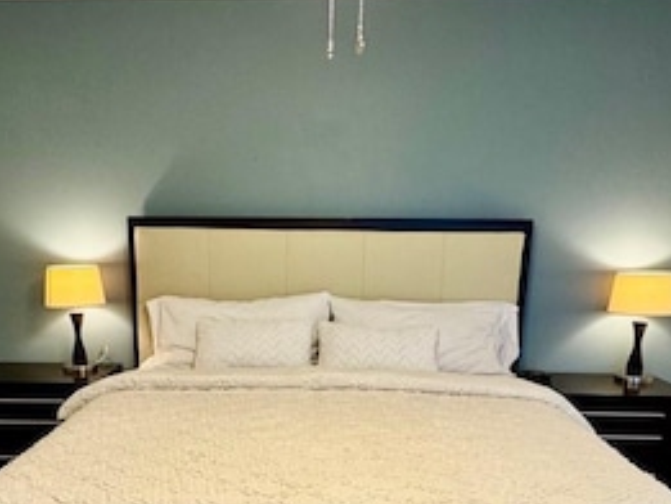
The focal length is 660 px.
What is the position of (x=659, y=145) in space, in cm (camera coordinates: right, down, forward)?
(156, -46, 358)

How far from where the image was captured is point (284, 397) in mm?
2499

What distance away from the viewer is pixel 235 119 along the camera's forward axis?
11.6 ft

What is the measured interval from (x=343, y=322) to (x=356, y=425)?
1.01m

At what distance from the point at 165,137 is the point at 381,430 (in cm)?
208

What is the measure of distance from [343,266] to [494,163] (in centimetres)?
91

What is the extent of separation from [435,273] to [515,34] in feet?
3.85

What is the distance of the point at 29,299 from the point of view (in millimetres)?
3500

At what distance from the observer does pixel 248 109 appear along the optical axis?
3.54m

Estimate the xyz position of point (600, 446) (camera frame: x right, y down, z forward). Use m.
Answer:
(0.86, 0.65, 2.14)

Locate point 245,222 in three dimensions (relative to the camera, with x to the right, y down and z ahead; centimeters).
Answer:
(-48, -11, 346)

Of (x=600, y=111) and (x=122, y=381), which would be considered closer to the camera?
(x=122, y=381)

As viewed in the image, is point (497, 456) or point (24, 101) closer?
point (497, 456)

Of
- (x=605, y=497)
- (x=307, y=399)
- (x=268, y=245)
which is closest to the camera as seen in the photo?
(x=605, y=497)

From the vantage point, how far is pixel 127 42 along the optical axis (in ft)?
11.5

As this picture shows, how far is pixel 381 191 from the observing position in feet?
11.7

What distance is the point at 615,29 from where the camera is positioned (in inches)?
140

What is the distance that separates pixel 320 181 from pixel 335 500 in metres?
2.21

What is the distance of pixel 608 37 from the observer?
11.7 ft

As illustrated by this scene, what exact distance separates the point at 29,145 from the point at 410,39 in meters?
1.99

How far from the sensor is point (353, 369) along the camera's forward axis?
2909 mm

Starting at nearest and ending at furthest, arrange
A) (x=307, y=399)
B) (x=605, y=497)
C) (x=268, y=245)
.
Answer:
(x=605, y=497)
(x=307, y=399)
(x=268, y=245)

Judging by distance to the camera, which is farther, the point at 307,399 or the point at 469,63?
the point at 469,63
